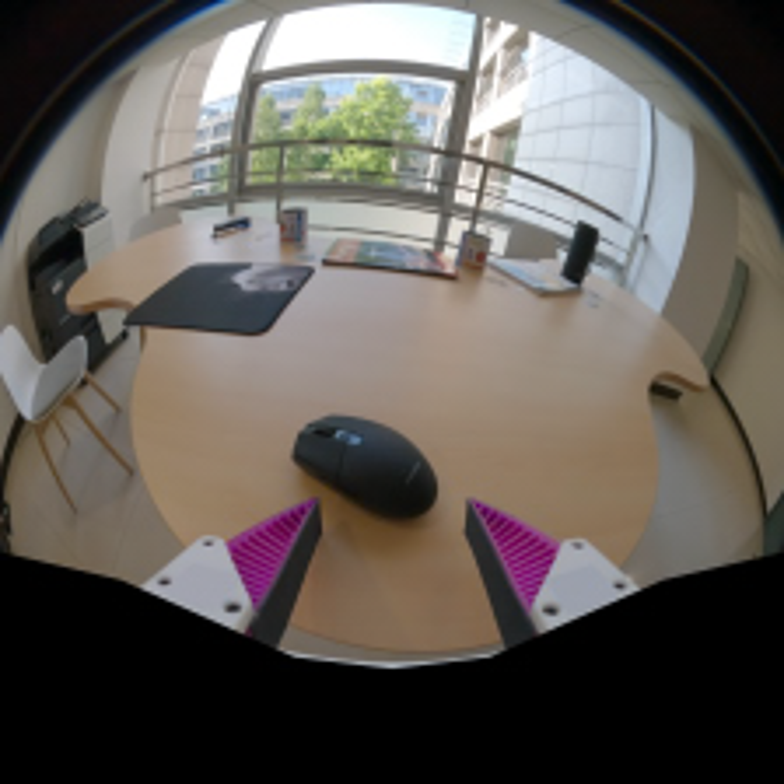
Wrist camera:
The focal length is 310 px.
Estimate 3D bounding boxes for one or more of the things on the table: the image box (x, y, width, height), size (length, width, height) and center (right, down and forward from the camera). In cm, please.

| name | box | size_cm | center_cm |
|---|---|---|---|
| black computer mouse | [294, 416, 144, 102] | [10.3, 5.3, 3.5] | [-1.8, 5.4, 21.6] |

